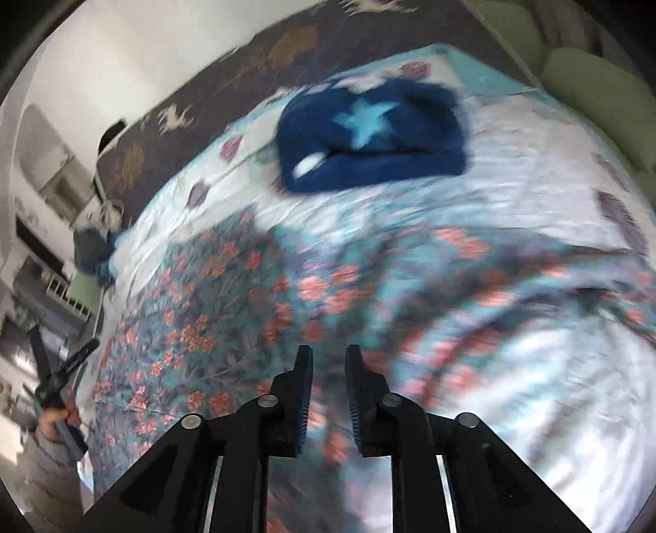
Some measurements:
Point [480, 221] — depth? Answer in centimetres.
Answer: Its depth is about 16.6 cm.
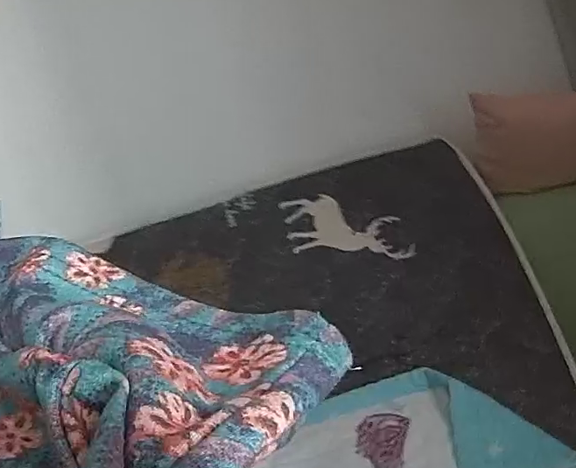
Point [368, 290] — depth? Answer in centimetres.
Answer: Its depth is about 100.0 cm.
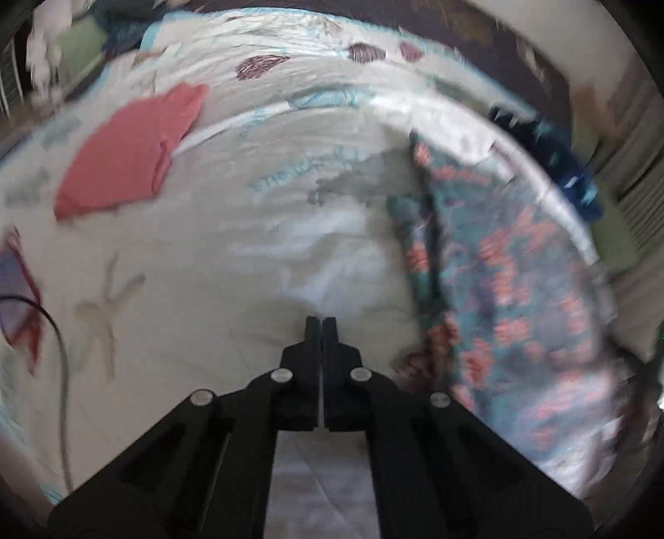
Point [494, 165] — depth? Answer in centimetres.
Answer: Its depth is about 26.5 cm.
